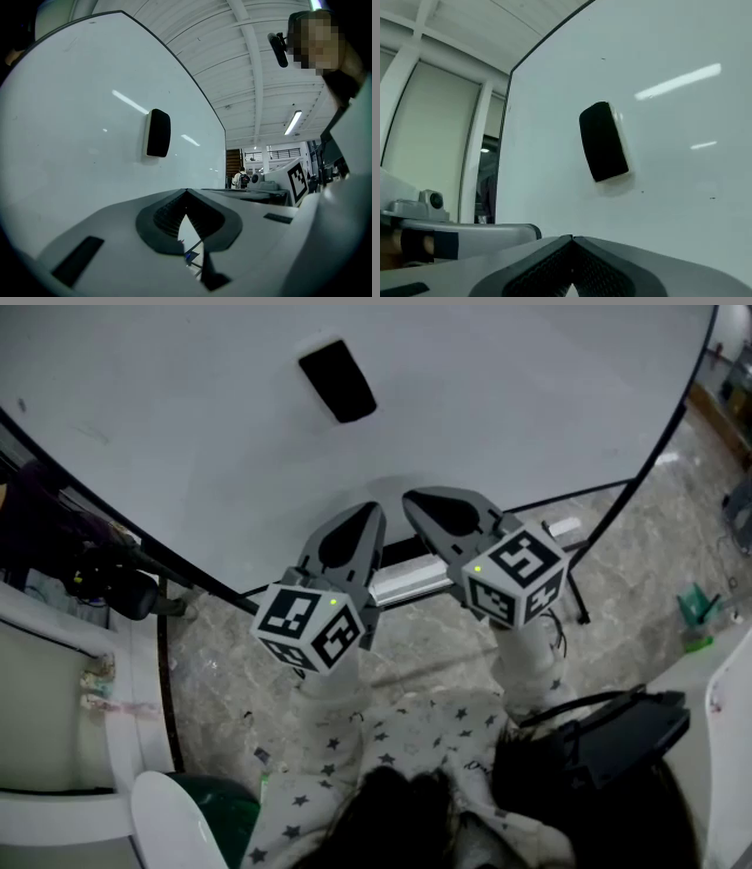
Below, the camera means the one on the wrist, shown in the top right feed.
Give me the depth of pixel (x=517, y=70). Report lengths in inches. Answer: 22.5
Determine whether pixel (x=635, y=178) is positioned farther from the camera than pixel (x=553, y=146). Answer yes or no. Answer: no
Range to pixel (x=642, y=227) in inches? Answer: 6.8
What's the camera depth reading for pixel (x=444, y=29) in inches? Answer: 47.0
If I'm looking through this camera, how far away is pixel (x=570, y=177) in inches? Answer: 10.8
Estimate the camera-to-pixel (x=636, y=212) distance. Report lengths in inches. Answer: 7.2
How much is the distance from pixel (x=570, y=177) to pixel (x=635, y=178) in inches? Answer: 4.5
